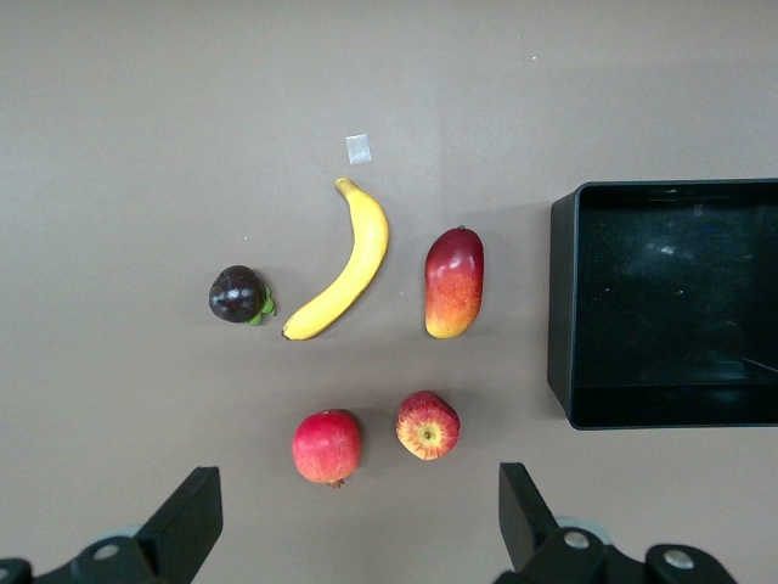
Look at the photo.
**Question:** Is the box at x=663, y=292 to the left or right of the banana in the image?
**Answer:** right

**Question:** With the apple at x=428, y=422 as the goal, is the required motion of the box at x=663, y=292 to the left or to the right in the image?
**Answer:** left

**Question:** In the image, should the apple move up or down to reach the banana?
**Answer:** up

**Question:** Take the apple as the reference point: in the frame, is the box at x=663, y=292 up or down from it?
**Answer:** up

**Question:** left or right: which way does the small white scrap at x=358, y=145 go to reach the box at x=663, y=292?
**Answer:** right

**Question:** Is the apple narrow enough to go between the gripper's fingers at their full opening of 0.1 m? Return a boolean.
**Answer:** true

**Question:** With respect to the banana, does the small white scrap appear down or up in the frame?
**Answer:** up

